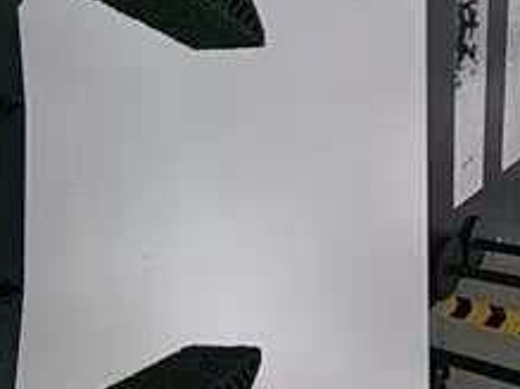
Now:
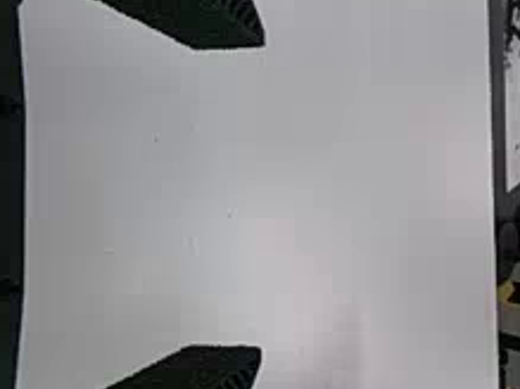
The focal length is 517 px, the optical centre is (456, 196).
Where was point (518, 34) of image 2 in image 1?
[470, 53]
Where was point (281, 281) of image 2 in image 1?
[194, 321]
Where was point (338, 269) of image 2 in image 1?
[257, 306]
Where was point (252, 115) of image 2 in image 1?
[168, 157]
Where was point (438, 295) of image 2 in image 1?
[364, 326]
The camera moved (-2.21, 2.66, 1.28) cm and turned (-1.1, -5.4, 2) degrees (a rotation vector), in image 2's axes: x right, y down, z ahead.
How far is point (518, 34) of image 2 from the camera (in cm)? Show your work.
In image 1: (470, 53)
Lens distortion: small
With the camera's turn undone = (470, 53) rotated by (1.1, 5.4, -2) degrees = (514, 40)
Parallax in y = 40 - 34 = 6 px, too small to triangulate
Estimated depth ≈ 255.4 cm
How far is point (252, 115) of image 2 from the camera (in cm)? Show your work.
In image 1: (168, 157)
Lens distortion: small
With the camera's turn undone = (168, 157) rotated by (1.1, 5.4, -2) degrees = (227, 158)
Parallax in y = 158 - 115 = 43 px
Pixels from centre = 158 - 196 = -38 px
Depth = (focal length * move down - pixels from centre * move ahead) / parallax = (517 * 2.66 - (-38) * 1.28) / 43 = (1375.22 - (-48.64)) / 43 = 1423.86 / 43 = 33.1 cm
